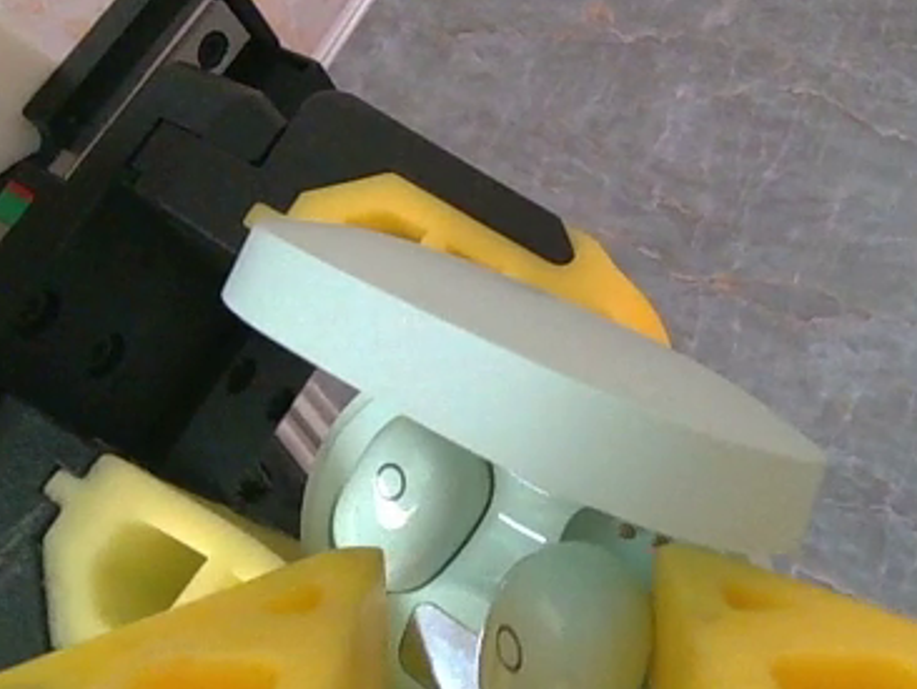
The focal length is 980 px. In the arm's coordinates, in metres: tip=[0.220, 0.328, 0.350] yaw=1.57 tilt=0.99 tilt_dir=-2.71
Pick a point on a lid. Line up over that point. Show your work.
Lid: pixel (512, 372)
Spot straight below the gripper: (525, 593)
Gap right in the picture ≈ 0.014 m
Gap up in the picture ≈ 0.014 m
Picture right, in the arm's axes = (cos(yaw), sin(yaw)) = (cos(1.57), sin(1.57)) = (0.001, 1.000)
Picture up, in the arm's axes = (-sin(yaw), cos(yaw)) = (-1.000, 0.001)
Move = gap right × picture right + gap up × picture up = 0.014 × (0.001, 1.000) + 0.014 × (-1.000, 0.001) = (-0.014, 0.014) m
Target = tip + move = (0.220, 0.328) + (-0.014, 0.014) = (0.206, 0.342) m
Distance to move = √((-0.014)² + 0.014²) = 0.01980 m
Lined up before the move (within 0.02 m)? 0.01980 < 0.02, so yes
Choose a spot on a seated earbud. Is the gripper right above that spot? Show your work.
Seated earbud: pixel (414, 497)
Spot straight below the gripper: (525, 593)
Gap right in the picture ≈ -0.016 m
Gap up in the picture ≈ 0.011 m
Picture right, in the arm's axes = (cos(yaw), sin(yaw)) = (cos(1.57), sin(1.57)) = (0.001, 1.000)
Picture up, in the arm's axes = (-sin(yaw), cos(yaw)) = (-1.000, 0.001)
Move = gap right × picture right + gap up × picture up = -0.016 × (0.001, 1.000) + 0.011 × (-1.000, 0.001) = (-0.011, -0.016) m
Target = tip + move = (0.220, 0.328) + (-0.011, -0.016) = (0.209, 0.312) m
Distance to move = √((-0.011)² + (-0.016)²) = 0.019 m
Lined up (within 0.02 m)? 0.019 < 0.02, so yes
